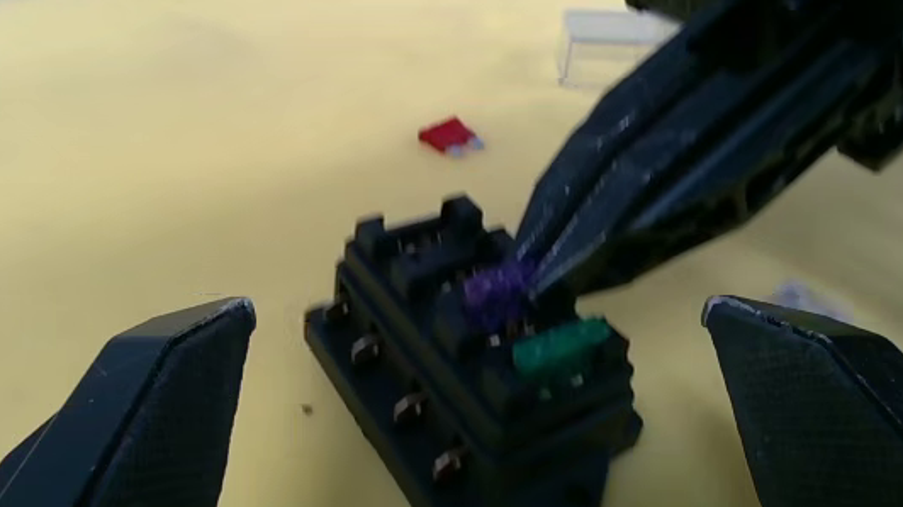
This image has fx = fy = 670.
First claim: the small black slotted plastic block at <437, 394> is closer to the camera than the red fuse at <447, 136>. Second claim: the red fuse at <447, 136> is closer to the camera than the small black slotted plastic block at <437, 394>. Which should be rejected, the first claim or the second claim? the second claim
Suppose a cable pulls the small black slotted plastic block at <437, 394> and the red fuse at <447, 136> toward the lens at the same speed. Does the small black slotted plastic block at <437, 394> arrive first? yes
